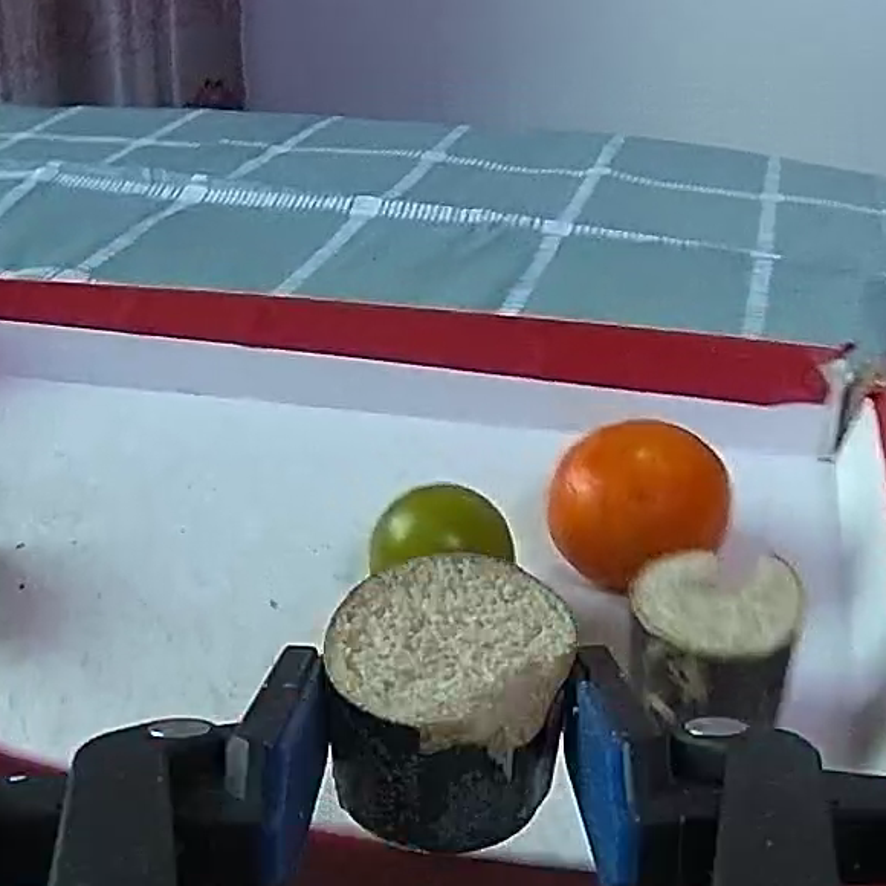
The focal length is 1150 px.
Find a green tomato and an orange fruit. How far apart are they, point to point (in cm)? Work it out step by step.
Green tomato: pixel (443, 517), depth ≈ 25.6 cm
Orange fruit: pixel (639, 489), depth ≈ 26.8 cm
Gap across the image ≈ 4.7 cm
Depth gap = 26.8 − 25.6 = 1.2 cm
Total distance = √(gap across the image² + depth gap²) = √(4.7² + 1.2²) = 4.9 cm
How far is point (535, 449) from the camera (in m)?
0.34
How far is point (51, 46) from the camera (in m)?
1.22
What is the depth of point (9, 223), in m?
0.53
